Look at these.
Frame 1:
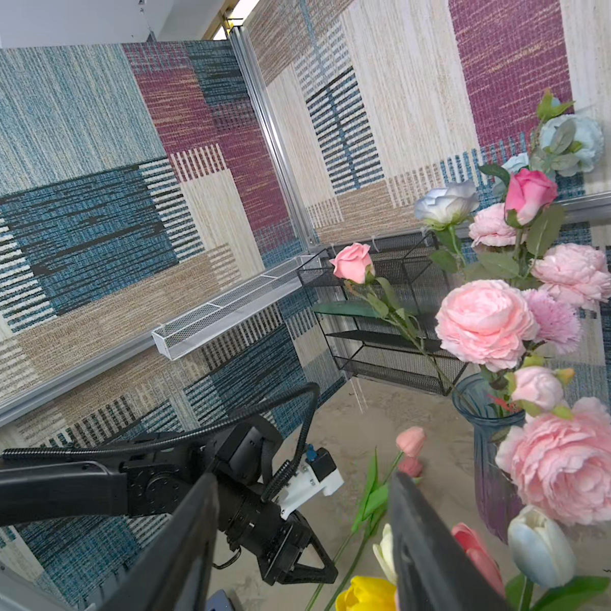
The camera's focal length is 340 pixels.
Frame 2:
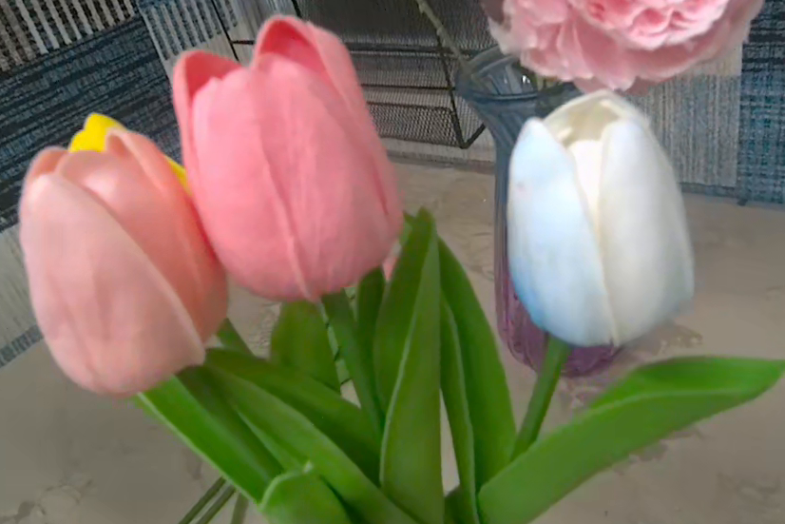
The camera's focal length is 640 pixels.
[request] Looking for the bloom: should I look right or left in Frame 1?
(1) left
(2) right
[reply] 2
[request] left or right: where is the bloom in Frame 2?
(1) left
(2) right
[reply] 2
